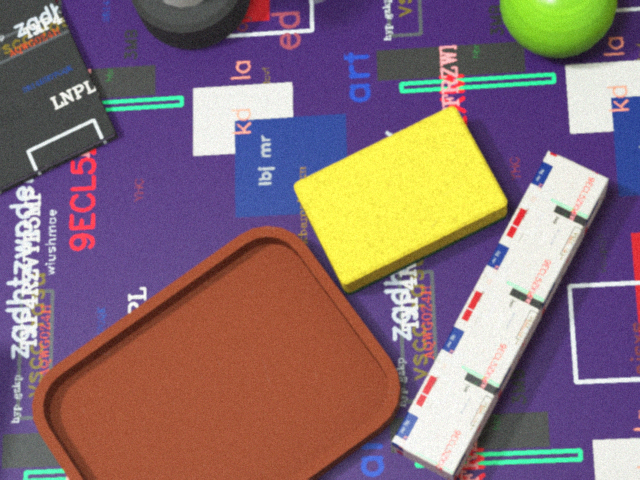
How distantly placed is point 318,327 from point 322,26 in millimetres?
203

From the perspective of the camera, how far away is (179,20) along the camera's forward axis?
100.2cm

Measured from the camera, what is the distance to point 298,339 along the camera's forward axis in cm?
96.9

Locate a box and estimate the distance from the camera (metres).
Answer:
[500, 316], 0.925 metres

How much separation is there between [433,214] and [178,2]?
0.701ft

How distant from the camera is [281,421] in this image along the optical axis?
3.135 feet

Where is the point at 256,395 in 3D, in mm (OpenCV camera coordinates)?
(-39, 95, 962)

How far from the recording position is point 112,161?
1.018 m

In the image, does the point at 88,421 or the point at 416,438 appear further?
the point at 88,421

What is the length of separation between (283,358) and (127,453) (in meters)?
0.112

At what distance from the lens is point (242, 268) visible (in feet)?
3.233

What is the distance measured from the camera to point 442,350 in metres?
0.923

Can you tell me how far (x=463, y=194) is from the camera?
37.56 inches

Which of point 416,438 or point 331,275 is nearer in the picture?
point 416,438

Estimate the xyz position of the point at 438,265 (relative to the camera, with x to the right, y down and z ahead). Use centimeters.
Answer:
(7.4, 1.6, 97.5)

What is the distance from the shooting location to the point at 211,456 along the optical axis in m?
0.954

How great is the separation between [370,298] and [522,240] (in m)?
0.104

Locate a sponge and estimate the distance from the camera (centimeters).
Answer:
(401,200), 95.7 centimeters
